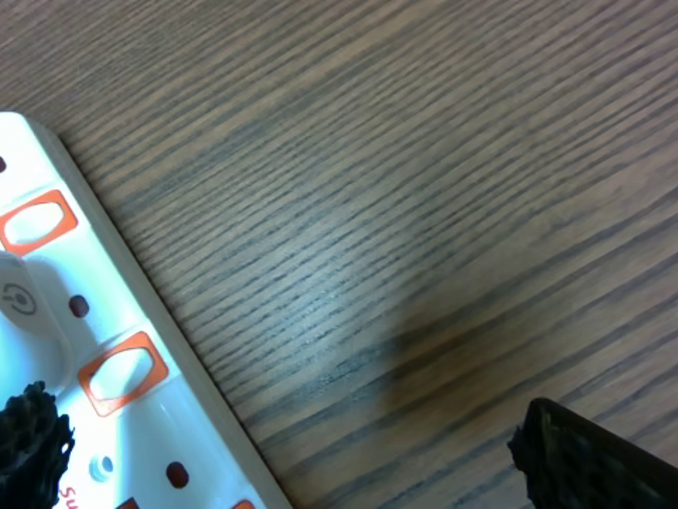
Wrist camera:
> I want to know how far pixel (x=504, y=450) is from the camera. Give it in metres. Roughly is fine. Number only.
0.13
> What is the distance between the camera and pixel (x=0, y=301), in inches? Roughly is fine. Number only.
4
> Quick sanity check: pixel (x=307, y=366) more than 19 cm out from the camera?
Nope.
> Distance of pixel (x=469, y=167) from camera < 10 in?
Yep.
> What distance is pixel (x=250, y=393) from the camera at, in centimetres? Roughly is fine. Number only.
14
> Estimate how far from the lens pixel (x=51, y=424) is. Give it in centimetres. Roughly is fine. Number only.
8
